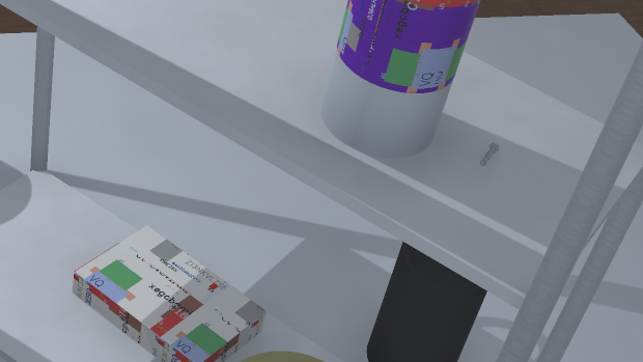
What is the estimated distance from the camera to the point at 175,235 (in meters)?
0.906

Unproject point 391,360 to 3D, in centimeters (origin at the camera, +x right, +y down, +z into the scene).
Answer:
(5.1, 13.1, 81.9)

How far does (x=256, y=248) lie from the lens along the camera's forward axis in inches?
35.98

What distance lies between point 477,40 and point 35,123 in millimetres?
537

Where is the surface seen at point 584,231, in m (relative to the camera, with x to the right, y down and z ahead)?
(0.108, 0.021, 0.461)

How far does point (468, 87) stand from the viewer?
2.036ft

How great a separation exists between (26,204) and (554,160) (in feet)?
1.530

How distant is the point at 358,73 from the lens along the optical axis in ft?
1.753

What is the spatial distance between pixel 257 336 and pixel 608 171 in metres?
0.439

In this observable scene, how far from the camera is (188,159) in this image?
98.2cm

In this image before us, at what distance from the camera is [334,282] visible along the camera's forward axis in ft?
2.960

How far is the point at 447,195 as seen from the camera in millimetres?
544

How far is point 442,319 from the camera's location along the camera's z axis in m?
0.780

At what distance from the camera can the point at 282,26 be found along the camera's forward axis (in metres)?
0.630

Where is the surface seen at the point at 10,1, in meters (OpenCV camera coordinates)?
(-0.165, -0.095, 0.598)
